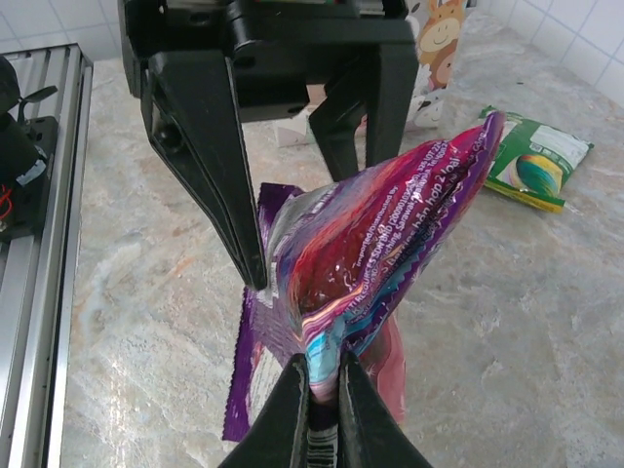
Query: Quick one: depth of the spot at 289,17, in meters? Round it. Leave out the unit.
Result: 0.12
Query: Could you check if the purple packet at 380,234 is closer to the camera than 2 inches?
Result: no
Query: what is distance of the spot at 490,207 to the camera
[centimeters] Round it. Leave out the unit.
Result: 41
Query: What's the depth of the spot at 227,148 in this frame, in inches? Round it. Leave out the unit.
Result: 5
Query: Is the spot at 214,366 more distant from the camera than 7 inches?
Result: yes
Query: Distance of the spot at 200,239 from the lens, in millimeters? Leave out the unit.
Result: 380
